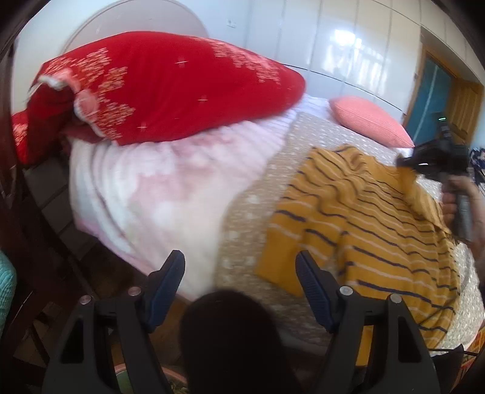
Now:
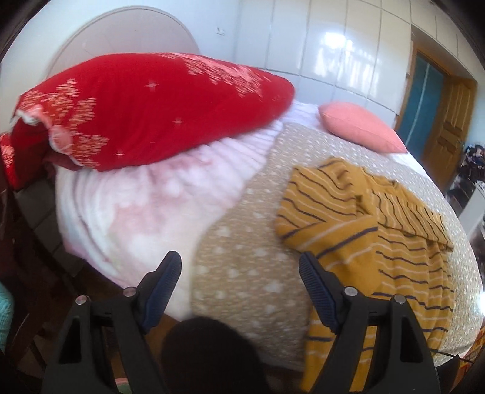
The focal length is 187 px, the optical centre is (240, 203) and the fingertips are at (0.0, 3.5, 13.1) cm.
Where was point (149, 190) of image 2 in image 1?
[175, 161]
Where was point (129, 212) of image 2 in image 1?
[154, 180]
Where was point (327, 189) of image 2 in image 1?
[343, 170]
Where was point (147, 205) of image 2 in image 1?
[174, 174]
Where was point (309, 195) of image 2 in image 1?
[326, 174]
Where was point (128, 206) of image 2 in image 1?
[153, 175]
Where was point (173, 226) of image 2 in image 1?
[202, 193]
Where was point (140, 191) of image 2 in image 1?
[165, 162]
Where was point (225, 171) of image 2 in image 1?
[248, 149]
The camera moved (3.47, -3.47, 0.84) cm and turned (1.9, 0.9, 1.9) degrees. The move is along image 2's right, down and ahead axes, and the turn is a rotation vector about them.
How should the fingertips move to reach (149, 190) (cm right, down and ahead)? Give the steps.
In image 1: (175, 161)
Lens distortion: too large to triangulate
Estimated depth ≈ 28.7 cm
Right of the camera ≈ -15.1 cm
Down from the camera ≈ -2.1 cm
From the fingertips = (right, down, depth) - fingertips = (-15.1, -2.1, 28.7) - (0.0, 3.5, 13.1) = (-15.1, -5.6, 15.6) cm
Is that point where the fingertips would close? no
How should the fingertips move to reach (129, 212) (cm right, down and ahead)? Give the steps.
In image 1: (154, 180)
Lens distortion: too large to triangulate
Estimated depth ≈ 24.8 cm
Right of the camera ≈ -16.7 cm
Down from the camera ≈ 1.3 cm
From the fingertips = (right, down, depth) - fingertips = (-16.7, 1.3, 24.8) - (0.0, 3.5, 13.1) = (-16.7, -2.2, 11.7) cm
Is that point where the fingertips would close? no
